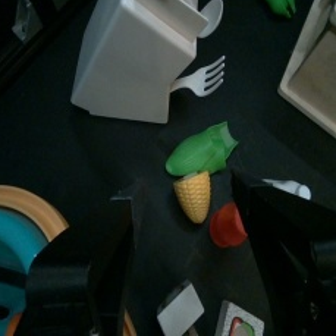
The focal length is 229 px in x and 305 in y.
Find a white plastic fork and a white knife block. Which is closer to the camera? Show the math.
White plastic fork: at (200, 75), depth ~ 21.0 cm
White knife block: at (143, 34), depth ~ 16.5 cm
Compare the depths: 16.5 < 21.0
Answer: white knife block
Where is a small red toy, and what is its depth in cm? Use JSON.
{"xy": [226, 225], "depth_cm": 19.6}
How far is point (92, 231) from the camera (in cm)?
8.9
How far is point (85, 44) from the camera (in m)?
0.240
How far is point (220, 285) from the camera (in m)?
0.235
